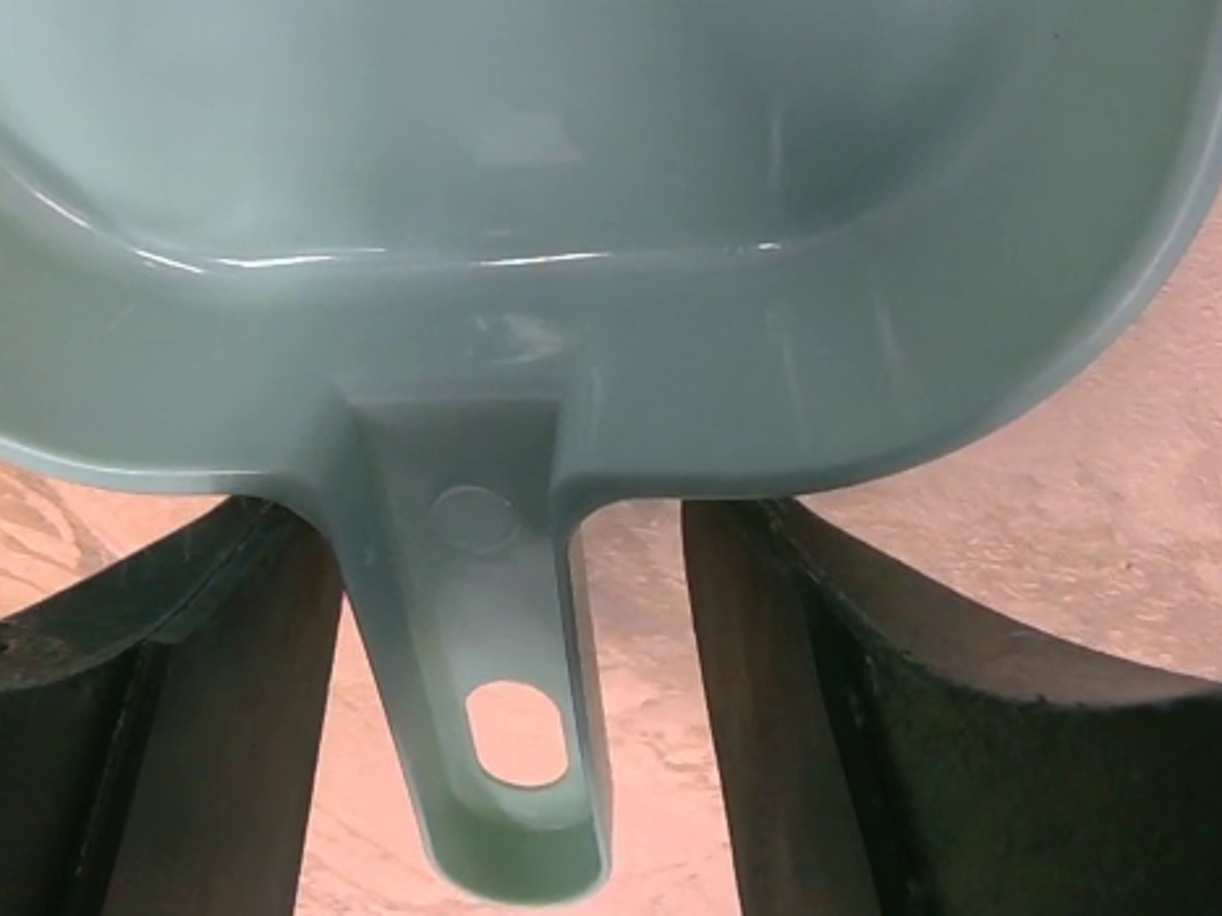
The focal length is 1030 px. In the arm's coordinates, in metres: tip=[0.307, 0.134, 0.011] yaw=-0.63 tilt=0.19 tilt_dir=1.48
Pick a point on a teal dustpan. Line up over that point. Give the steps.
Teal dustpan: at (453, 121)
Where the gripper would land: (513, 459)
Gap right in the picture ≈ -0.007 m
Gap up in the picture ≈ 0.053 m
Picture right, in the arm's axes = (cos(yaw), sin(yaw)) = (cos(-0.63), sin(-0.63)) = (0.808, -0.589)
Picture up, in the arm's axes = (-sin(yaw), cos(yaw)) = (0.589, 0.808)
Move = gap right × picture right + gap up × picture up = -0.007 × (0.808, -0.589) + 0.053 × (0.589, 0.808) = (0.026, 0.047) m
New position = tip + move = (0.307, 0.134) + (0.026, 0.047) = (0.333, 0.181) m
Distance to move = √(0.026² + 0.047²) = 0.054 m
Lined up to begin with (within 0.02 m)? 0.054 ≥ 0.02, so no
